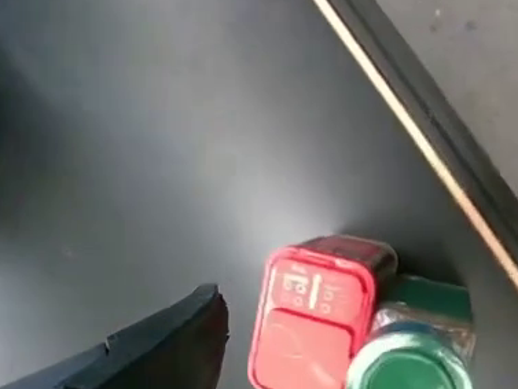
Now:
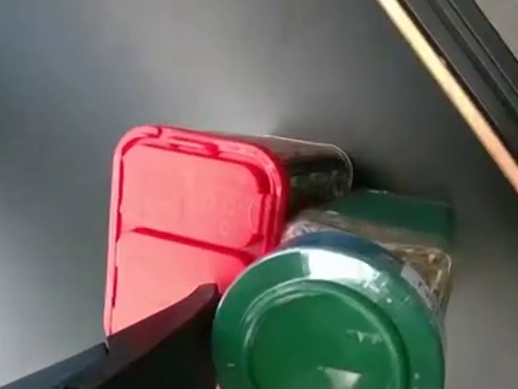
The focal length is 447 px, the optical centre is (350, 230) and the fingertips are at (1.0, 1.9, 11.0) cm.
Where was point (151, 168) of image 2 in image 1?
[292, 274]
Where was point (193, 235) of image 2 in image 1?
[317, 316]
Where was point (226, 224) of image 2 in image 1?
[340, 310]
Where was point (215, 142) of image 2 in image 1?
[333, 259]
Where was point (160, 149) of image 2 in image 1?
[298, 262]
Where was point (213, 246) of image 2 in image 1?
[332, 323]
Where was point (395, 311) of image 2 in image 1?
[448, 364]
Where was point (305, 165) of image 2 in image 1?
[378, 266]
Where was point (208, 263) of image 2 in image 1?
[328, 333]
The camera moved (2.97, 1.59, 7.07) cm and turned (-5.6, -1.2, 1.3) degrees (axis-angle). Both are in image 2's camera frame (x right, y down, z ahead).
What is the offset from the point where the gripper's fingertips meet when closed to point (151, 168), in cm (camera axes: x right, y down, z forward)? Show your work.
Match in image 1: (292, 274)
Lens distortion: small
Without the rotation = (292, 274) rotated by (5.6, 1.2, -1.3) degrees = (302, 231)
Disparity in x = 302 - 151 = 151 px
Pixels from centre = 302 - 350 = -48 px
Depth = (focal length · move right - pixels from centre · move ahead) / disparity = (447 · 2.97 - (-48) · 7.07) / 151 = (1327.59 - (-339.36)) / 151 = 1666.95 / 151 = 11.0 cm
Right of the camera = (x - centre x) · depth / focal length = (151 - 350) · 11.0 / 447 = -4.9 cm
Down from the camera = (y - centre y) · depth / focal length = (168 - 230) · 11.0 / 447 = -1.5 cm
Offset = (right, down, depth) - fingertips = (-4.9, -1.5, 11.0) - (1.0, 1.9, 11.0) = (-5.9, -3.4, 0.0) cm
Would closing now pinch that exact spot? no
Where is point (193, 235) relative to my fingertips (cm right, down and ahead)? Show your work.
Match in image 1: (317, 316)
Lens distortion: small
Without the rotation = (317, 316) rotated by (5.6, 1.2, -1.3) degrees = (328, 272)
Disparity in x = 328 - 193 = 135 px
Pixels from centre = 328 - 350 = -22 px
Depth = (focal length · move right - pixels from centre · move ahead) / disparity = (447 · 2.97 - (-22) · 7.07) / 135 = (1327.59 - (-155.54)) / 135 = 1483.13 / 135 = 11.0 cm
Right of the camera = (x - centre x) · depth / focal length = (193 - 350) · 11.0 / 447 = -3.9 cm
Down from the camera = (y - centre y) · depth / focal length = (235 - 230) · 11.0 / 447 = 0.1 cm
Offset = (right, down, depth) - fingertips = (-3.9, 0.1, 11.0) - (1.0, 1.9, 11.0) = (-4.9, -1.8, 0.0) cm
Would closing now pinch that exact spot? maybe
